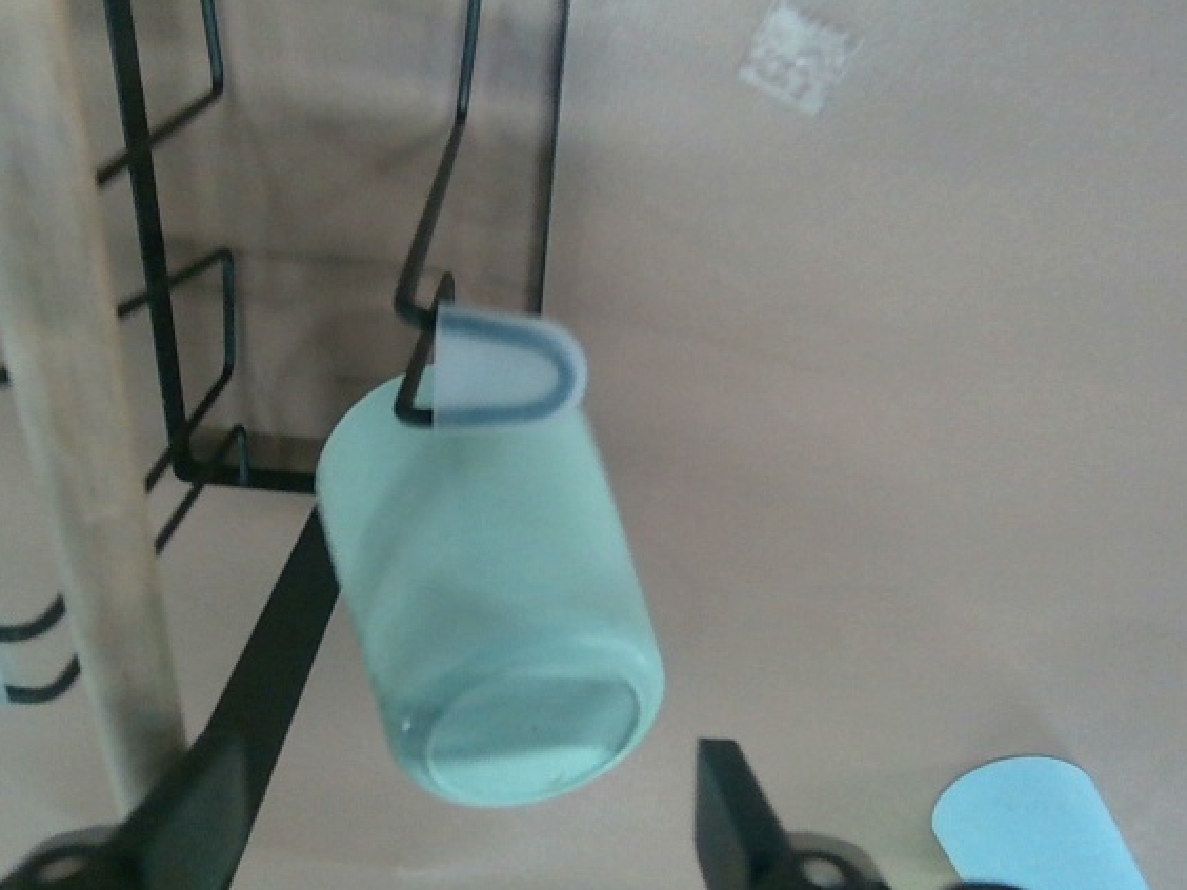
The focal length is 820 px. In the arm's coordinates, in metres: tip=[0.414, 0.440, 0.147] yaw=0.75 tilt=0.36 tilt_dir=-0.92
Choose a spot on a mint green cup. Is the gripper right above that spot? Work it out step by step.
Mint green cup: at (491, 592)
Where the gripper would land: (481, 727)
Error right in the picture ~ 0.001 m
Error up in the picture ~ 0.025 m
Picture right, in the arm's axes = (cos(yaw), sin(yaw)) = (cos(0.75), sin(0.75)) = (0.732, 0.682)
Picture up, in the arm's axes = (-sin(yaw), cos(yaw)) = (-0.682, 0.732)
Move = error right * picture right + error up * picture up = 0.001 * (0.732, 0.682) + 0.025 * (-0.682, 0.732) = (-0.016, 0.019) m
Target = tip + move = (0.414, 0.440) + (-0.016, 0.019) = (0.398, 0.459) m
Length of the move = sqrt((-0.016)**2 + 0.019**2) = 0.025 m
Lined up (within 0.02 m)? 0.025 >= 0.02, so no
